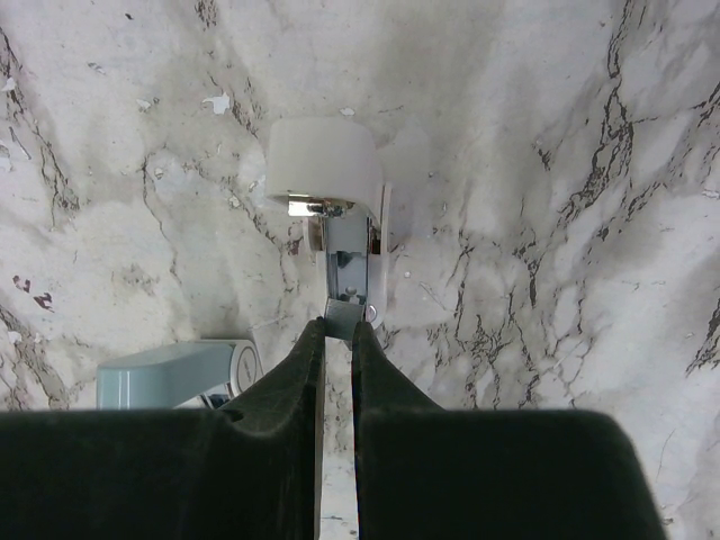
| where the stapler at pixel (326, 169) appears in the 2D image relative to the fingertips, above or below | above |
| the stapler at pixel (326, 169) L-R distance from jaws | left by 0.1 centimeters |
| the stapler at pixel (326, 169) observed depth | 8.3 centimeters |
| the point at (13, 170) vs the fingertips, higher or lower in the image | higher |
